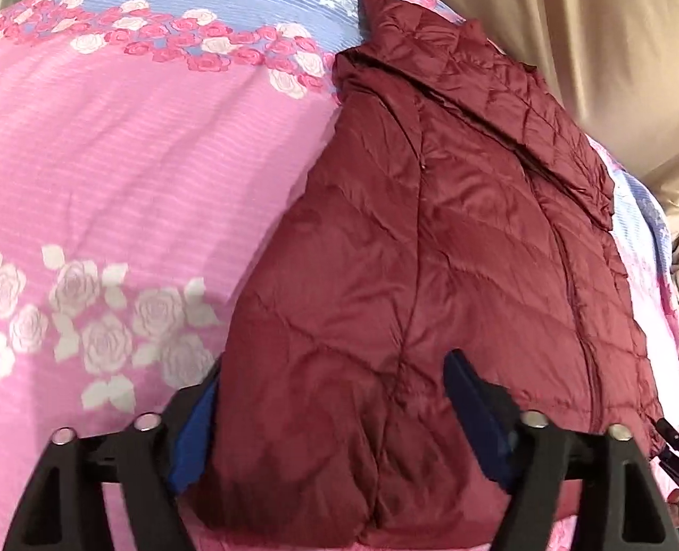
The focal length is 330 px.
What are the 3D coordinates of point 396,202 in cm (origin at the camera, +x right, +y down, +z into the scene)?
(3.1, -3.9, 17.2)

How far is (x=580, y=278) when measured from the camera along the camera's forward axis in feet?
0.88

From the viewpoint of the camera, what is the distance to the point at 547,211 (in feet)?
1.01

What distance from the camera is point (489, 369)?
14.9 cm

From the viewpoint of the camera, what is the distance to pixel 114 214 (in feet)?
0.40

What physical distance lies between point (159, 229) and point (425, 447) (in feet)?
0.47

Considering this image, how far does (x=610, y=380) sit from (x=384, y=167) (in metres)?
0.27

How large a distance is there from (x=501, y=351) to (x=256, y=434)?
0.432 ft

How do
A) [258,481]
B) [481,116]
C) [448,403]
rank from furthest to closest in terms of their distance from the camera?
1. [481,116]
2. [448,403]
3. [258,481]

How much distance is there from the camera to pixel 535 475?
0.05m

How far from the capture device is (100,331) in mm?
99

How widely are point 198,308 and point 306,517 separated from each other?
8.7 centimetres

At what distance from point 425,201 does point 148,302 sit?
159 mm

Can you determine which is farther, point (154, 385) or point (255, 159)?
point (255, 159)

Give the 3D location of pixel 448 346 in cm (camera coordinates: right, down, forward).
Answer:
(5.1, 3.3, 14.6)

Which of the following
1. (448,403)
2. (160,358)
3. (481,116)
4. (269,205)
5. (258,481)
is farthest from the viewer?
(481,116)

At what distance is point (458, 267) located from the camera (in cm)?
17.5

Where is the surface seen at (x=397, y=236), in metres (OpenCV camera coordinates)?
(0.029, -0.019, 0.159)

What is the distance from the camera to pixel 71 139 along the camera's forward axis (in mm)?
124

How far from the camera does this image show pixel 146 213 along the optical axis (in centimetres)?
12.8

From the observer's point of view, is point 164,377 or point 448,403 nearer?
point 164,377

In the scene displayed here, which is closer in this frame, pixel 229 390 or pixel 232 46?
pixel 229 390

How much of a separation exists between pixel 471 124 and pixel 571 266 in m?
0.18
